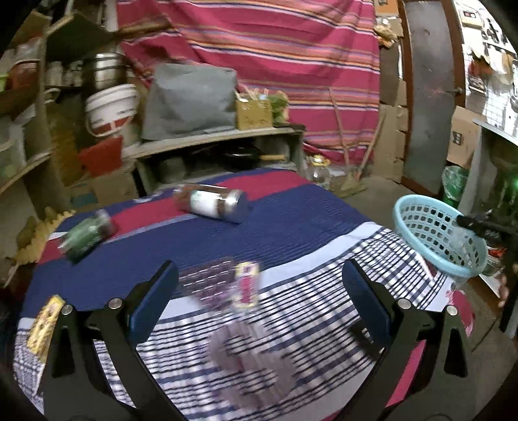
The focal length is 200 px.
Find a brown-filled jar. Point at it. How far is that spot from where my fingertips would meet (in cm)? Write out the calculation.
Where the fingertips would meet: at (258, 258), depth ≈ 13.1 cm
Brown-filled jar: at (216, 202), depth ≈ 33.5 cm
Forward = object depth - fingertip depth = 33.5 - 13.1 = 20.4 cm
Right of the fingertips ≈ -7.1 cm
Down from the fingertips ≈ -4.2 cm
Distance = √(forward² + right² + down²) = √(20.4² + (-7.1)² + (-4.2)²) = 22.0 cm
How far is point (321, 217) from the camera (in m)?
0.341
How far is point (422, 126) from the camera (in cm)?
112.8
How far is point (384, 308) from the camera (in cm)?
6.2
